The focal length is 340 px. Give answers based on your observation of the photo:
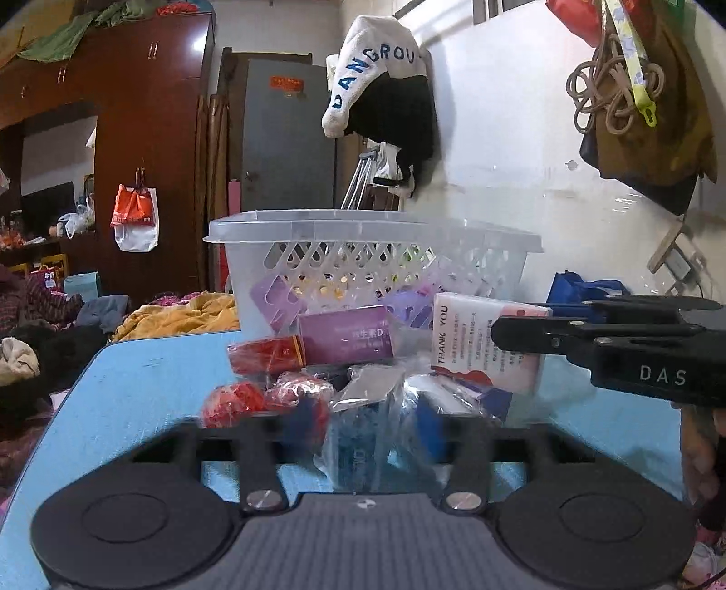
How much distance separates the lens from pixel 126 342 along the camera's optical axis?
1.052 ft

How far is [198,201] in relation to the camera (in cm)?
203.9

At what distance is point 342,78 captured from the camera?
99.8 centimetres

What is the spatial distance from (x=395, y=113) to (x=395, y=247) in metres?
1.203

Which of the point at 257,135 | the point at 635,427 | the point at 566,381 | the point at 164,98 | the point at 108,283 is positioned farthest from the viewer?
the point at 257,135

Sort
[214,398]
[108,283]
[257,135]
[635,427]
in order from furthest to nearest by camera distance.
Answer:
[257,135] > [108,283] > [635,427] > [214,398]

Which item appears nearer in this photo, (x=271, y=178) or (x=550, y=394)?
(x=550, y=394)

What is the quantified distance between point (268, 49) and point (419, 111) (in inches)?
77.29

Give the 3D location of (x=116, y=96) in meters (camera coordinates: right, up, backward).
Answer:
(-1.668, 1.534, -1.429)

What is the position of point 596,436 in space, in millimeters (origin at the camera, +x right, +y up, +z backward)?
(175, -86, -199)

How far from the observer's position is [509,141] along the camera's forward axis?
88.1cm

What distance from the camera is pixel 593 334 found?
0.122 m

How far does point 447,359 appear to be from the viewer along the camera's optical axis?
0.621 feet

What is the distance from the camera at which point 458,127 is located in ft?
3.595

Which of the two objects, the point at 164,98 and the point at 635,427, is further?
the point at 164,98

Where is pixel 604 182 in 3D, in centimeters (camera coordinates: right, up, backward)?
(58.3, 33.9, -60.9)

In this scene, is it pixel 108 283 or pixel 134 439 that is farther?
pixel 108 283

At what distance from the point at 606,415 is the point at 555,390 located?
56 mm

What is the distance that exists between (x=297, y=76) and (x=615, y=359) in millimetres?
2868

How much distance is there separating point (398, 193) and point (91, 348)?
1.366m

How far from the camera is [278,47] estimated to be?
2086mm

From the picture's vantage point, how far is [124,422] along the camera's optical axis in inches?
7.77

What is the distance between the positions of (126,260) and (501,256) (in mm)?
2410
